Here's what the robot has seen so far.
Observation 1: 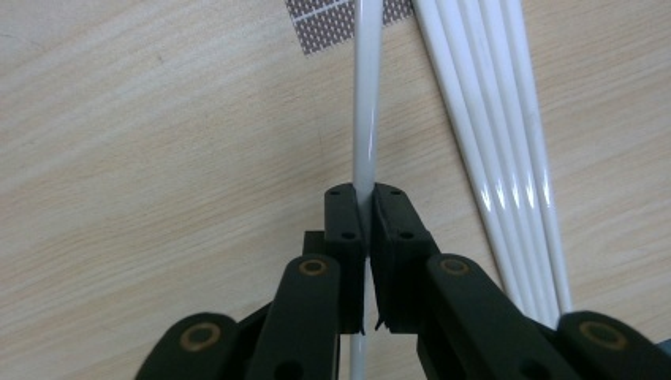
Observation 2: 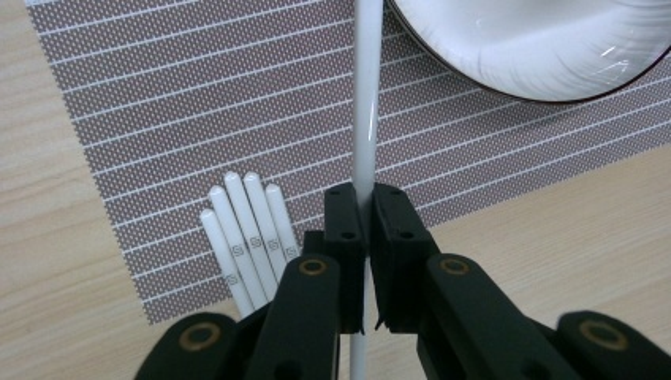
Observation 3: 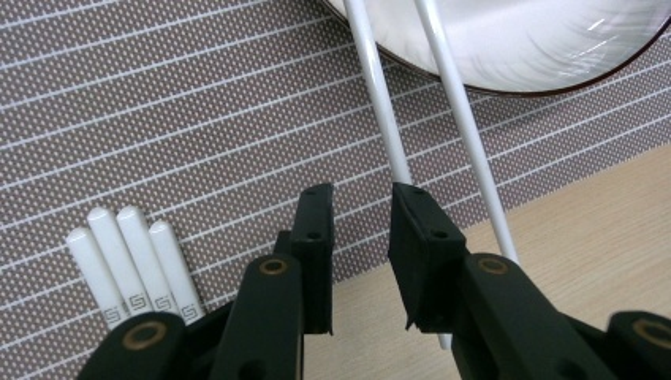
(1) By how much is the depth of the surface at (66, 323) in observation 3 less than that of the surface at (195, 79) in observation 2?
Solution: 4.0 cm
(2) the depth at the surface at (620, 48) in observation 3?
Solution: 12.9 cm
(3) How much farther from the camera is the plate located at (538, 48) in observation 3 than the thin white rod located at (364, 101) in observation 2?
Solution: 5.2 cm
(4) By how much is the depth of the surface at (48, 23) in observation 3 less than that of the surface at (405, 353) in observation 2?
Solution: 7.0 cm
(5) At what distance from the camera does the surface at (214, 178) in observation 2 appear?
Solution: 16.4 cm
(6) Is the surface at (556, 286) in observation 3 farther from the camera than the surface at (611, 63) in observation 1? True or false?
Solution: True
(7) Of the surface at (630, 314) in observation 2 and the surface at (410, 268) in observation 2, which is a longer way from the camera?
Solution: The surface at (630, 314) in observation 2
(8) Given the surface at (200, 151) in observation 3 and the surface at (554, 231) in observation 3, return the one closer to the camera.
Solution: The surface at (200, 151) in observation 3
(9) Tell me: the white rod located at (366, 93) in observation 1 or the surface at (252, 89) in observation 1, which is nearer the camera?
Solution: The white rod located at (366, 93) in observation 1
